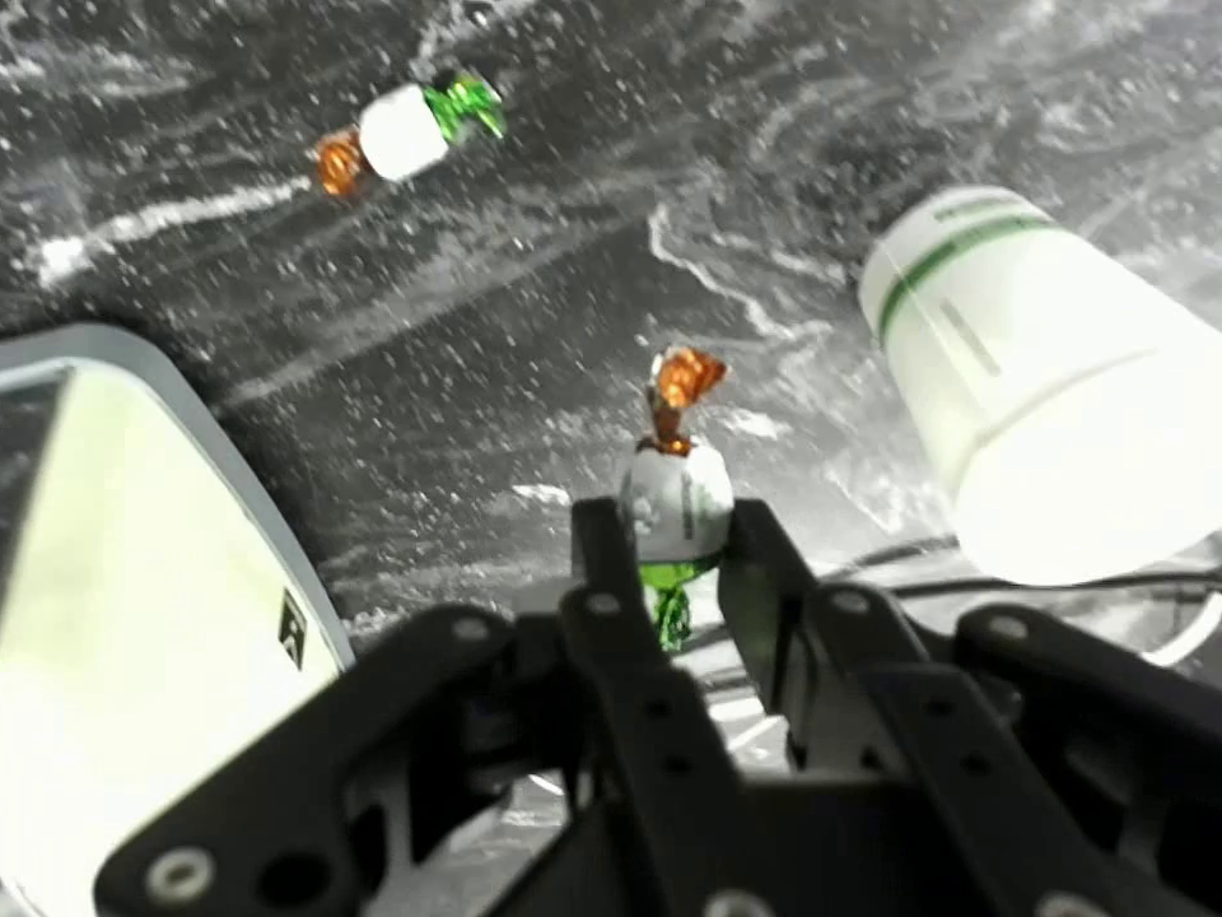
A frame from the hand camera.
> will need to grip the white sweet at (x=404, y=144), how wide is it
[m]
0.022 meters
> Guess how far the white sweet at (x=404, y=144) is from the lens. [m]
0.260 meters
